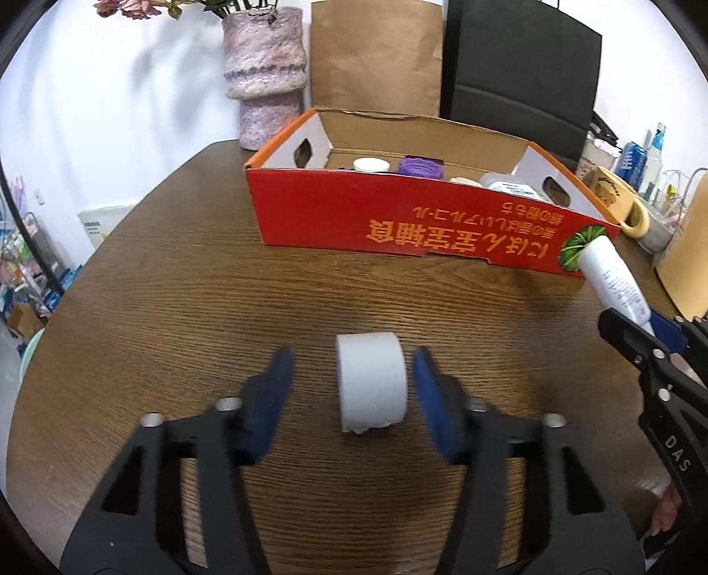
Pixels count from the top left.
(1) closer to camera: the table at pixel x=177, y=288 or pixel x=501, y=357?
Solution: pixel x=501, y=357
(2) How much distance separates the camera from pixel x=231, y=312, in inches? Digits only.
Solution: 6.7
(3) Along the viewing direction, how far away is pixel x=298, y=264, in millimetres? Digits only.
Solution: 202
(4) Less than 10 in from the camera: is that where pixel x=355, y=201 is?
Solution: Yes
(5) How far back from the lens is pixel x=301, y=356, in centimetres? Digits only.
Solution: 15.0
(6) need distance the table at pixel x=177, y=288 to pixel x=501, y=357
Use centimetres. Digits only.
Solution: 23.7
